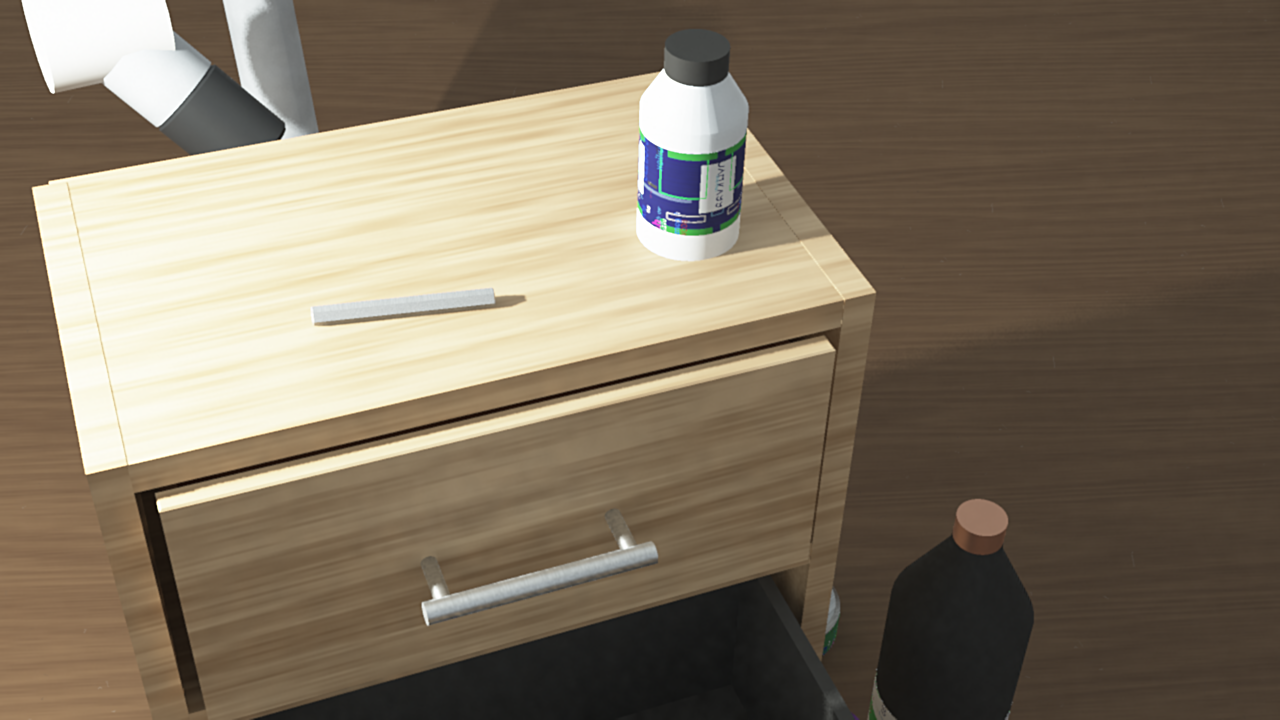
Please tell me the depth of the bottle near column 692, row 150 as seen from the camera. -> 2.5 feet
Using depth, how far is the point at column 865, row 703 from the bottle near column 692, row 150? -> 2.0 feet
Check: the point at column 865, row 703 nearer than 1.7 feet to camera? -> No
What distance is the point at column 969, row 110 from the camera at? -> 6.2 feet
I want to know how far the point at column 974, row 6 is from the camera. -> 6.8 feet
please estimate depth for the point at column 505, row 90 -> 6.2 feet
